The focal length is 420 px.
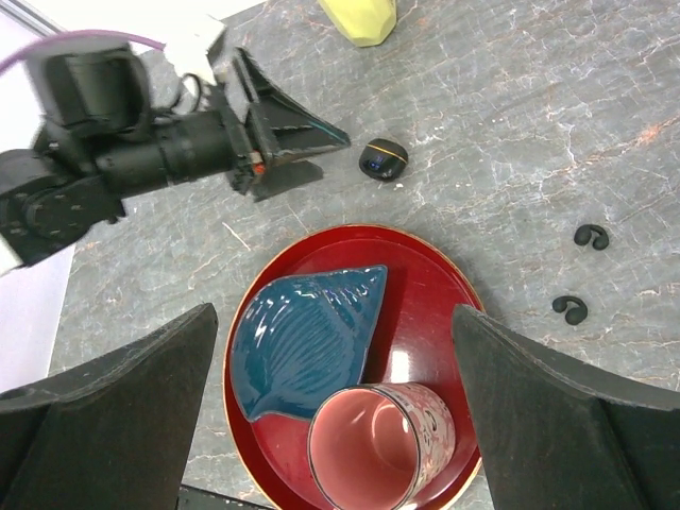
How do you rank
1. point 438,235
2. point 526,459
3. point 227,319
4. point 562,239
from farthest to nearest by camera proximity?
point 227,319, point 438,235, point 562,239, point 526,459

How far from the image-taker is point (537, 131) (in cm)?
40.7

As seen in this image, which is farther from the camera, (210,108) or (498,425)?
(210,108)

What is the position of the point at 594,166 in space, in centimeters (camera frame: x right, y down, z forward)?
(23.4, -8.2, 37.5)

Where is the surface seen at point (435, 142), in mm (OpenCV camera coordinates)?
(107, -124, 456)

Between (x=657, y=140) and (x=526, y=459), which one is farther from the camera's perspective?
(x=657, y=140)

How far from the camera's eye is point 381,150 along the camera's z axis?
1.500 ft

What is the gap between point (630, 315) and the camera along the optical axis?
33.6 cm

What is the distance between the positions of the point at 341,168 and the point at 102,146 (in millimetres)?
266

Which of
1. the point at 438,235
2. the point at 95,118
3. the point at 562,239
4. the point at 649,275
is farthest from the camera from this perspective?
the point at 438,235

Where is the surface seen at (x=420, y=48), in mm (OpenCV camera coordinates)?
(99, -249, 495)

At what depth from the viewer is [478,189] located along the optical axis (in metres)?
0.420

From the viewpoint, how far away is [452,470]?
1.177 ft

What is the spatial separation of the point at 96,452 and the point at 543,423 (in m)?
0.086

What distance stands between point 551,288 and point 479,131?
17.9cm

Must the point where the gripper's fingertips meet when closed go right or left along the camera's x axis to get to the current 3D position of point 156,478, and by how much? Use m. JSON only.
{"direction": "left", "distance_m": 0.042}

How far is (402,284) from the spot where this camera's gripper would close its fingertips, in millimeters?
289

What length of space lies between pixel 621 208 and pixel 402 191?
0.205 metres

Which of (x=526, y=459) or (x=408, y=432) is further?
(x=408, y=432)

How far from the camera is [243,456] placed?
1.440 ft

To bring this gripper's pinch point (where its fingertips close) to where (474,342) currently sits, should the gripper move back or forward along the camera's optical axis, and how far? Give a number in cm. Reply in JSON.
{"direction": "back", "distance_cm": 2.5}

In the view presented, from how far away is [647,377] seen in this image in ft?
1.052

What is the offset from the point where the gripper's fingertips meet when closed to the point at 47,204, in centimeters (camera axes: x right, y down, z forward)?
(-19.9, -5.6, 13.5)

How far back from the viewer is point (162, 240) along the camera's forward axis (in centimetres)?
62.6

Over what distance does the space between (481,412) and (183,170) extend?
0.311 meters

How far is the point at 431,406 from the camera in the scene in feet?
1.099

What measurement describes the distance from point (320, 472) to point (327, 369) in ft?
0.410
